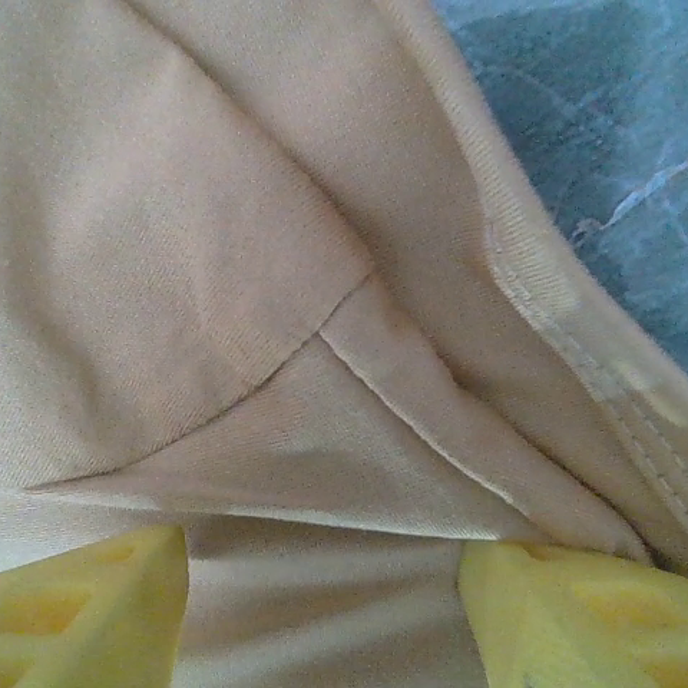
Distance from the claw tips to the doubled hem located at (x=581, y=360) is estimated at 5 cm.
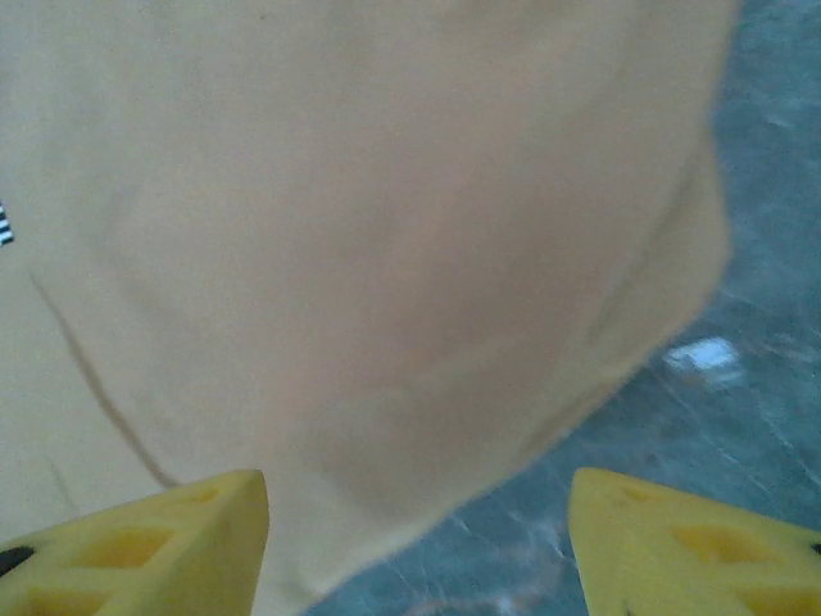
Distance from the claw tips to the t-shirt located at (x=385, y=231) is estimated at 6 cm.
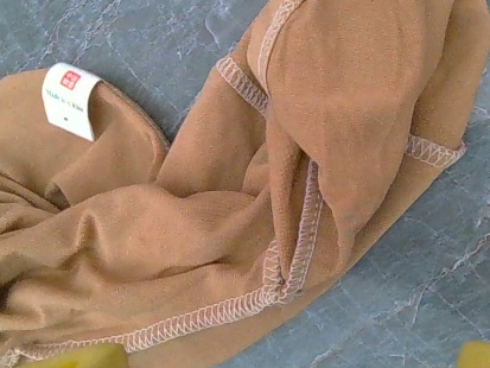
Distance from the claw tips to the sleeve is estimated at 8 cm.
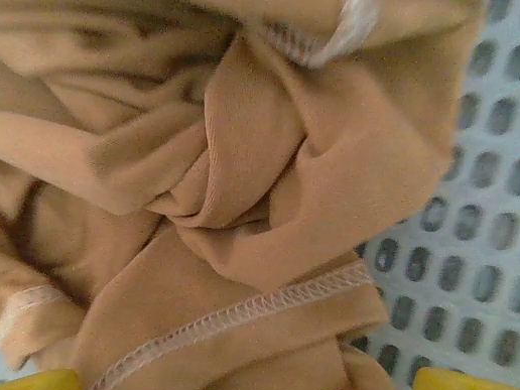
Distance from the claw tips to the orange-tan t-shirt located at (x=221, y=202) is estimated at 4 cm.
